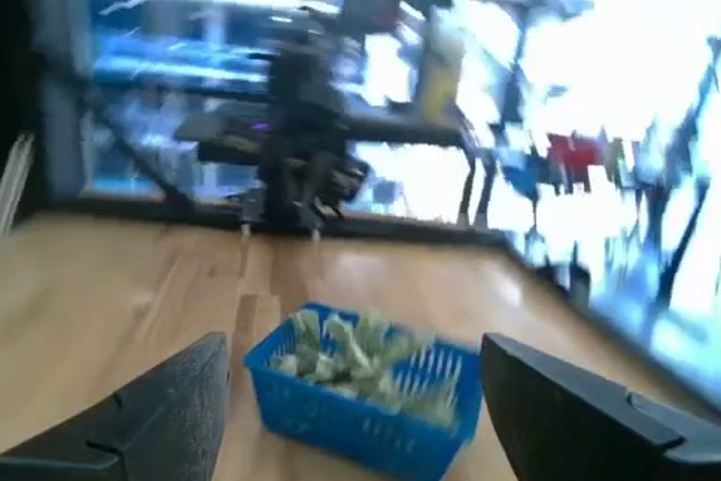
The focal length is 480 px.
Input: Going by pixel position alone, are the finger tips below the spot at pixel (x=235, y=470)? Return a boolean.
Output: False.
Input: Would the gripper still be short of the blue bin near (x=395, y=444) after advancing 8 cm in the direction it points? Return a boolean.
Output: True
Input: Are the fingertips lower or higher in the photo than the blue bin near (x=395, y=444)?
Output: In the photo, the fingertips appear higher than the blue bin near (x=395, y=444).
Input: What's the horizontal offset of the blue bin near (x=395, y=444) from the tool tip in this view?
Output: 3.9 cm to the right, roughly.
